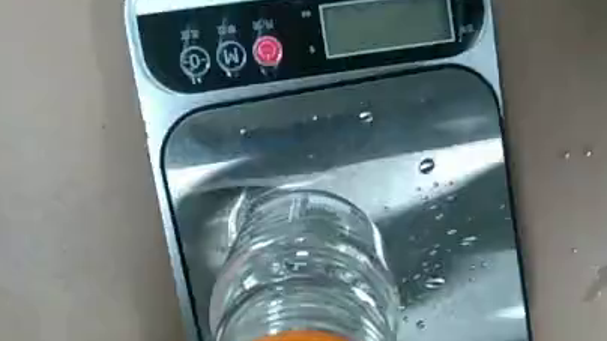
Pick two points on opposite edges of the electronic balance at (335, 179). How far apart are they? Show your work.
Real size ~ 13.8 cm
Edge pixels: (160, 200), (505, 160)
Size in pixels = sqrt((505 - 160)**2 + (200 - 160)**2) = 347 px
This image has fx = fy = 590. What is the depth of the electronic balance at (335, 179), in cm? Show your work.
Distance from the camera = focal length * real size / size in pixels = 590 * 13.8 / 347 = 23.5 cm
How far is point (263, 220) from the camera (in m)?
0.180
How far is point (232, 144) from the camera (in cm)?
22.2
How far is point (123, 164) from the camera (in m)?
0.238
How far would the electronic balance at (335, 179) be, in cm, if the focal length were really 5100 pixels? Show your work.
Distance from the camera = focal length * real size / size in pixels = 5100 * 13.8 / 347 = 202.8 cm
